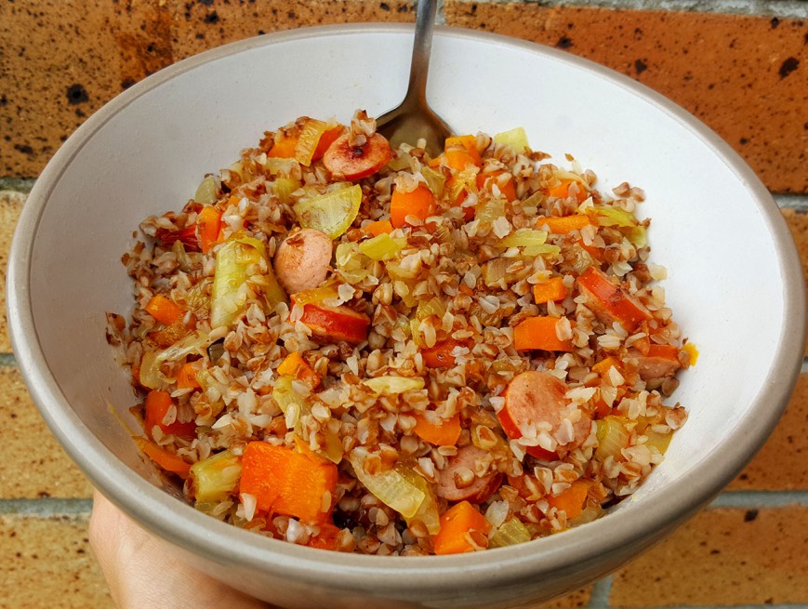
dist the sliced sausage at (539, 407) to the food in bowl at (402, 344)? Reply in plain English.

It's about 3.6 cm.

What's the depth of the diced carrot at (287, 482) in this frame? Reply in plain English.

23.7 cm or so.

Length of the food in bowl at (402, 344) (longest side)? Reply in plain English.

Estimated 13.4 cm.

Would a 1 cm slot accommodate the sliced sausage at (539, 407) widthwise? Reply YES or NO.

NO.

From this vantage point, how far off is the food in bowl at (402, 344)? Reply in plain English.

26.2 cm or so.

